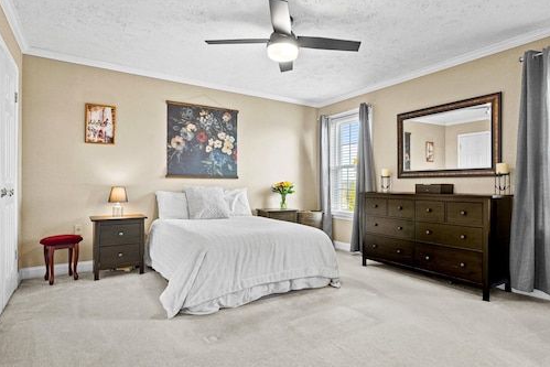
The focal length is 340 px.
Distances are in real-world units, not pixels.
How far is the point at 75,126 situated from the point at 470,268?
15.9 feet

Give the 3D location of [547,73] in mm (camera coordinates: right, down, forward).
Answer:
(2596, -1050, 3112)

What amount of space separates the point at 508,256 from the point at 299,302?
88.9 inches

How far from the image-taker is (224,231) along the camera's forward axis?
342cm

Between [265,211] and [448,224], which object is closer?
[448,224]

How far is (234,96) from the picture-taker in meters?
5.57

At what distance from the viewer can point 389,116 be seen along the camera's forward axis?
4.98m

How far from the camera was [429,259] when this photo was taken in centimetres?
376

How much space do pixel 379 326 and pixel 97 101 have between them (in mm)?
4253

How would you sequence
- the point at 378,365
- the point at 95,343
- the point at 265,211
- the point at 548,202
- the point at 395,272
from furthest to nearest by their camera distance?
1. the point at 265,211
2. the point at 395,272
3. the point at 548,202
4. the point at 95,343
5. the point at 378,365

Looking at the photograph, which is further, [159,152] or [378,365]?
[159,152]

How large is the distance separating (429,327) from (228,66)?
376 cm

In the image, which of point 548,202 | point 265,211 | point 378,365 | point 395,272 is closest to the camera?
point 378,365

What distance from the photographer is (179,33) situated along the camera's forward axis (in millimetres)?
3617

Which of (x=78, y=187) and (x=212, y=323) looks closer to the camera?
(x=212, y=323)

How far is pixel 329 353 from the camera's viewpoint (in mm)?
2217

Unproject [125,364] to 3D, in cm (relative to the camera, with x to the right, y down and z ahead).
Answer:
(-91, 111, 215)

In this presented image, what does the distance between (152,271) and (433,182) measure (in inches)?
149

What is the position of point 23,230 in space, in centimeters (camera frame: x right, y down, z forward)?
(-289, 55, 415)

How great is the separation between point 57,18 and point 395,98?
410 centimetres

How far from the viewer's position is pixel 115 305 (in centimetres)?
319

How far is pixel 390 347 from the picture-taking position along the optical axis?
2.27 m

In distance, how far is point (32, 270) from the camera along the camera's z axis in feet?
13.6
